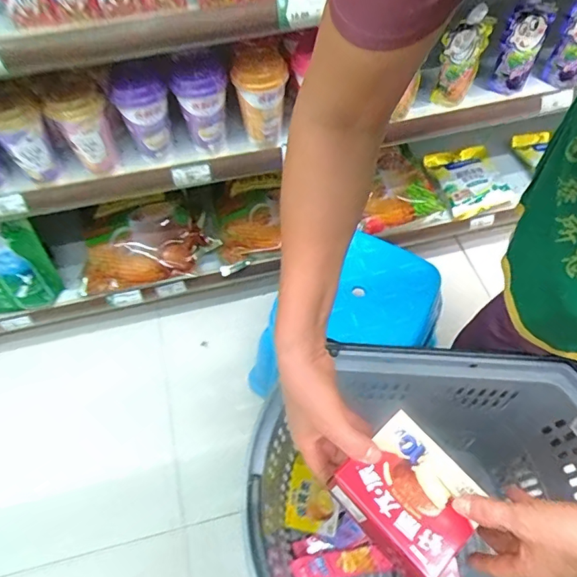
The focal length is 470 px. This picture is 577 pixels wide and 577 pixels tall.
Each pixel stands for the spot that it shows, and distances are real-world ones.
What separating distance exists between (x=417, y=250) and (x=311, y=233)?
91.2cm

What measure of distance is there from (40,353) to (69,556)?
0.430 meters

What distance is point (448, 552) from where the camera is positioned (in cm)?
37.2

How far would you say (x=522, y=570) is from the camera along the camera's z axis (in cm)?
35.3

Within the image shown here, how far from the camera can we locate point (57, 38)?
53.6 cm

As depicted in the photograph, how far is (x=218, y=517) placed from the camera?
925 millimetres

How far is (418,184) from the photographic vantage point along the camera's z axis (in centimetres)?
109.1

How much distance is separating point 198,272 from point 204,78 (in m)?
0.456

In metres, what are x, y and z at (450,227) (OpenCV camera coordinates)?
(0.386, -0.145, 1.133)

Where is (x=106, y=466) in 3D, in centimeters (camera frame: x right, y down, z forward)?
(-44.9, 44.1, 117.3)

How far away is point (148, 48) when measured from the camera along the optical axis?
1.835 feet

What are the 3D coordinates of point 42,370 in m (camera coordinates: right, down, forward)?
(-0.551, 0.184, 1.061)

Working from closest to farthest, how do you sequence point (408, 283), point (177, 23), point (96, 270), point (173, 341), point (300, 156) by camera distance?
point (300, 156)
point (177, 23)
point (408, 283)
point (96, 270)
point (173, 341)

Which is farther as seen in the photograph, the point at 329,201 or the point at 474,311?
the point at 474,311

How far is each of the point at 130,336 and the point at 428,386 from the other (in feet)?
2.375

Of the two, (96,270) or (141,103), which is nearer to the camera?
(141,103)

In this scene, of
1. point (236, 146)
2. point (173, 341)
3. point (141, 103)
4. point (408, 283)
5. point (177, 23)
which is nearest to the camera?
point (177, 23)

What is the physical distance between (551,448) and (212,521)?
0.619m

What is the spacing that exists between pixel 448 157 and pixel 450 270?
0.959 feet

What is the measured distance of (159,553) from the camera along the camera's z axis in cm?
88.9

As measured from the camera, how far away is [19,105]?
24.65 inches

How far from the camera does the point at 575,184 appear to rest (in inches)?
19.15

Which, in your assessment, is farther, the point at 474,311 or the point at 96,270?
the point at 474,311
